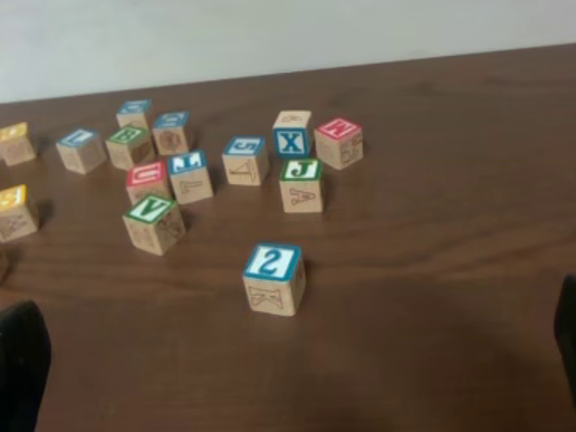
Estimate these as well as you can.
Q1. Give the straight-line distance between the block @ (276, 267) and the tool tip. I need it in cm.
A1. Approx. 20.8 cm

Q2. Would a 11 cm advance of the TCP along its approach vector fall short of the yellow-faced cube @ (10, 209)?
A2. Yes

Q3. The yellow-faced cube @ (10, 209) sideways from the fingers: how far? I need it in cm.
A3. 21.9 cm left

